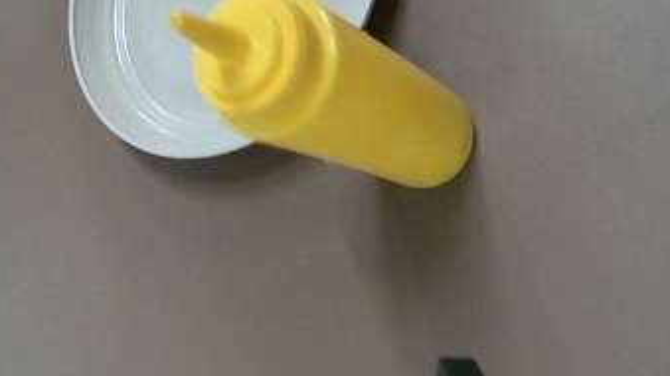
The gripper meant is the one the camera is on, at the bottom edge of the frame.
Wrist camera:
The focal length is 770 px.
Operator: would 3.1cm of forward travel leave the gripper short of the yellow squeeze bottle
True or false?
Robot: true
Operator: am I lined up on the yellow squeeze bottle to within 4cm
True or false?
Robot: false
